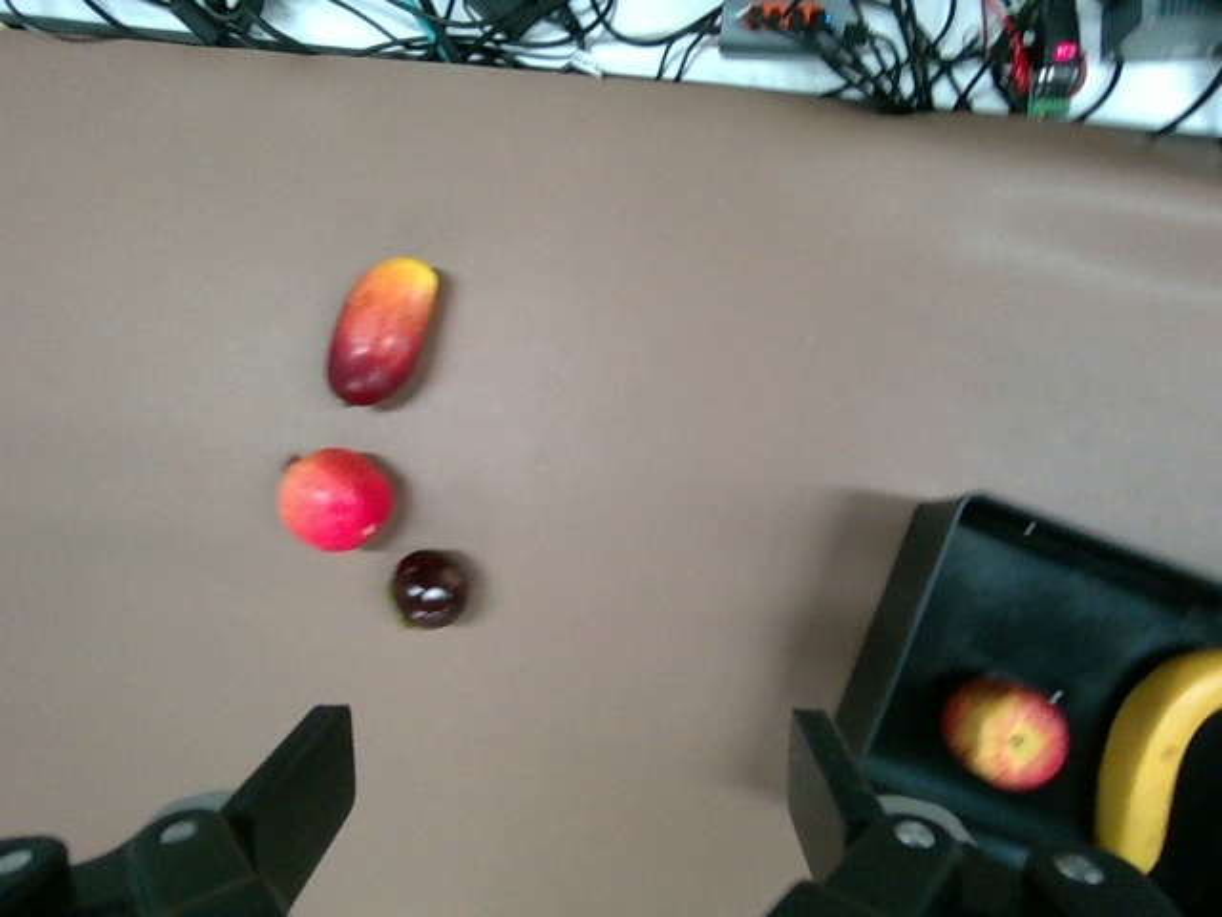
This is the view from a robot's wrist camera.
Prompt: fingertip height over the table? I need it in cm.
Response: 42.3

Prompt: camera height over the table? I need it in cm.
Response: 58.6

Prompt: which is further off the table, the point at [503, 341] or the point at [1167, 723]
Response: point at [1167, 723]

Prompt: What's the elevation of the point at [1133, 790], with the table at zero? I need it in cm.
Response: 4.3

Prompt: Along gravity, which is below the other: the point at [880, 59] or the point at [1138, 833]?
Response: point at [880, 59]

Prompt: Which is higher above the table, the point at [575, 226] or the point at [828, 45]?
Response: point at [828, 45]

